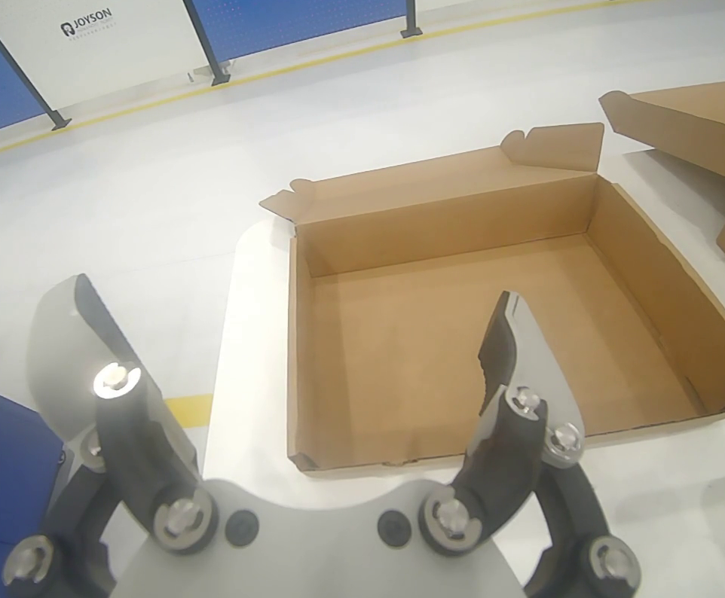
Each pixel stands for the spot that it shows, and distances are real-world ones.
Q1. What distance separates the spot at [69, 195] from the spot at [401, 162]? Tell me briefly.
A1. About 2.07 m apart.

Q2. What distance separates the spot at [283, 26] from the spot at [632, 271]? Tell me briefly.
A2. About 2.99 m apart.

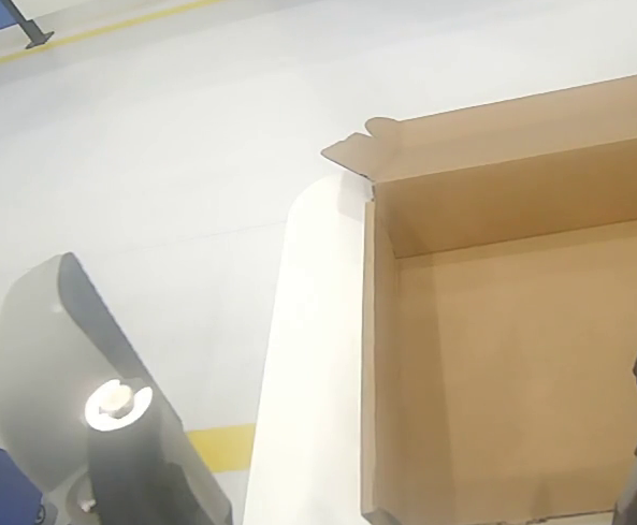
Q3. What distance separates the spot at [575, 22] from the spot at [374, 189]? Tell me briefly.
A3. About 1.88 m apart.

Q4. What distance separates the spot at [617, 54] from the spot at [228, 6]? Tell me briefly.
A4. About 2.08 m apart.

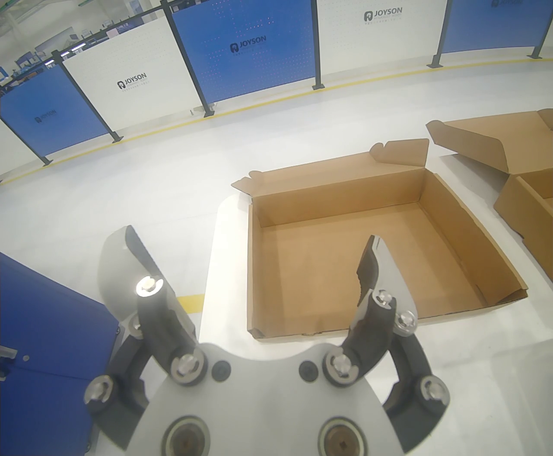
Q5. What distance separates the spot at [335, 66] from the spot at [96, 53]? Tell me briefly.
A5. About 2.89 m apart.

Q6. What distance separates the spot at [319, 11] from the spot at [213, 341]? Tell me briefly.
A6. About 3.04 m apart.

